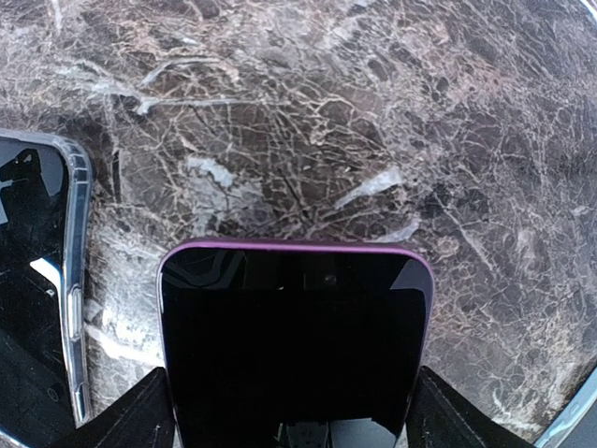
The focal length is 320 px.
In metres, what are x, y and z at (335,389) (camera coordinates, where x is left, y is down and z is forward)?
(-0.011, 0.049, 0.086)

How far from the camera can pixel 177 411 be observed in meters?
0.085

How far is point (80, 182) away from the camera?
81 millimetres

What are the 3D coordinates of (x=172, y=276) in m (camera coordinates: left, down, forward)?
(0.034, 0.014, 0.080)

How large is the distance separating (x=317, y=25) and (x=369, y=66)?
0.021 m

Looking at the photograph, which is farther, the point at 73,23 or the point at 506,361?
the point at 506,361

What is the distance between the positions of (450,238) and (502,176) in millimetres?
31

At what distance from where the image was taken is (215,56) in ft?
0.291

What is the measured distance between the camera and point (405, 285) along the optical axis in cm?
8.4

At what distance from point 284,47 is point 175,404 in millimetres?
117

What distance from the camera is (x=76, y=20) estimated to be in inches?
3.26

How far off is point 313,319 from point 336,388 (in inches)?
0.96

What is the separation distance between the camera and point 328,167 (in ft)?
0.310

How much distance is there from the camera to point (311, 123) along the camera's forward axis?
0.093 m

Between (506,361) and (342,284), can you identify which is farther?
(506,361)

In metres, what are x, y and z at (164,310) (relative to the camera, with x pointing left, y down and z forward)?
(0.037, 0.024, 0.081)

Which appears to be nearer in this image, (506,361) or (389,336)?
(389,336)

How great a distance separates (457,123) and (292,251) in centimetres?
6.9

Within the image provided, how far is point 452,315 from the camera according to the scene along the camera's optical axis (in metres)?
0.103

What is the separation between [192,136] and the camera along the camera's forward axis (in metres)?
0.091
